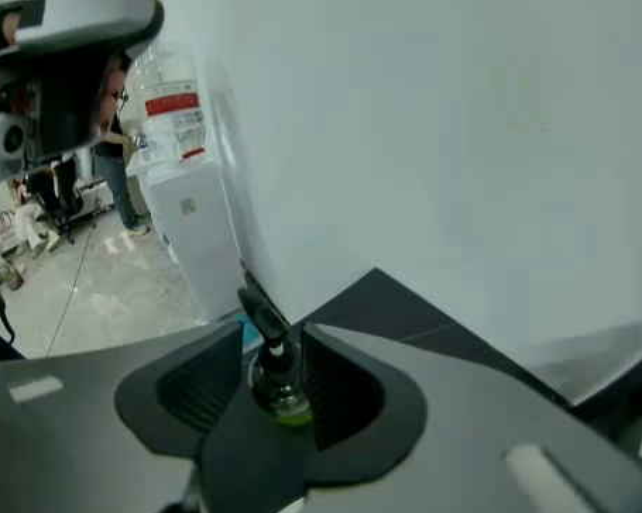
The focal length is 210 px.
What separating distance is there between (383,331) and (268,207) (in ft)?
1.814

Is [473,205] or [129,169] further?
[129,169]

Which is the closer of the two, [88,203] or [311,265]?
[311,265]

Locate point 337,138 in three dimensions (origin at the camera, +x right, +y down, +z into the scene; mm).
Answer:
(38, -218, 364)

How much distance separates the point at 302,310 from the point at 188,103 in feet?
3.136

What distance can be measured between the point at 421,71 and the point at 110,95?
0.329m

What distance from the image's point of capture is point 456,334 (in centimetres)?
34.0

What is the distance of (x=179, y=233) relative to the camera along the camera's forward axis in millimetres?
761

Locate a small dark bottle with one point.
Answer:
[278,389]

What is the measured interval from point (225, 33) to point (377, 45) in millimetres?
585

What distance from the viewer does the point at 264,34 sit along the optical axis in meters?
0.321

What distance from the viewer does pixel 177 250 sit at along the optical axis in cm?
79.5

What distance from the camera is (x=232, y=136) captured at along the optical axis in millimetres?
695

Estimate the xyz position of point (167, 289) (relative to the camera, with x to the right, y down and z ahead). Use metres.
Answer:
(-1.144, 0.293, 1.366)

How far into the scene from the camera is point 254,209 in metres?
0.833

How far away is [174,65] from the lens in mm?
470

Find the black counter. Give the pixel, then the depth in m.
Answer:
(401,305), 0.388 m

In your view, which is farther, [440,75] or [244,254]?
[244,254]

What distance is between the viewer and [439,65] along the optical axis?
7.30 inches
